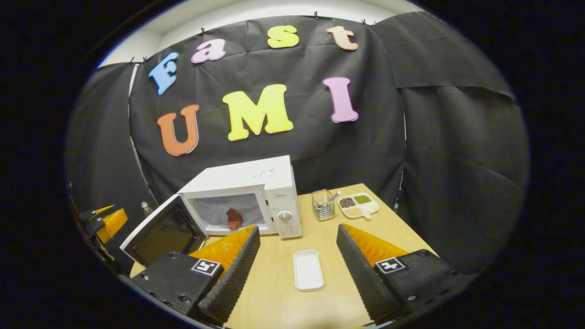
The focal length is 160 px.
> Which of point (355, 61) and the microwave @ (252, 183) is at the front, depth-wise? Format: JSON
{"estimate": "microwave @ (252, 183)"}
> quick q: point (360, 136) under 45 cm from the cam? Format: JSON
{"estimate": false}
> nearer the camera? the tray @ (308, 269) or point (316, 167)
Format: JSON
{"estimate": "tray @ (308, 269)"}
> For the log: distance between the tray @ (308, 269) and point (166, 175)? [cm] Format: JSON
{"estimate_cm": 101.5}
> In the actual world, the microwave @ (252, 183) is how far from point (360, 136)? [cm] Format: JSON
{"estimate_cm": 66.3}
